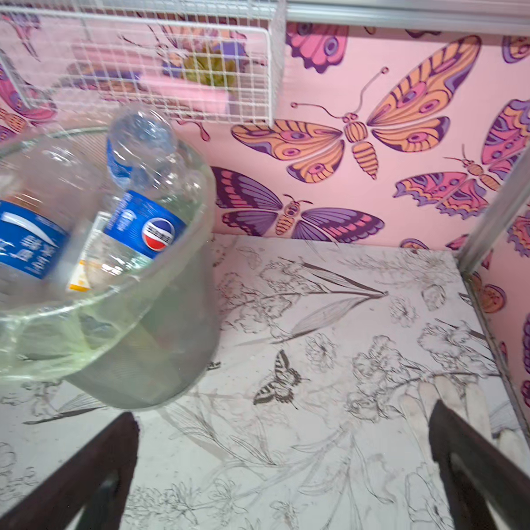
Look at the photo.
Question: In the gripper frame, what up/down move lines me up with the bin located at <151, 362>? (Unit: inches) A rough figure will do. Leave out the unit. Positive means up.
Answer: -6

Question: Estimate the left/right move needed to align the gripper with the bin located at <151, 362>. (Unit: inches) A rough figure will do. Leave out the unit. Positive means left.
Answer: +6

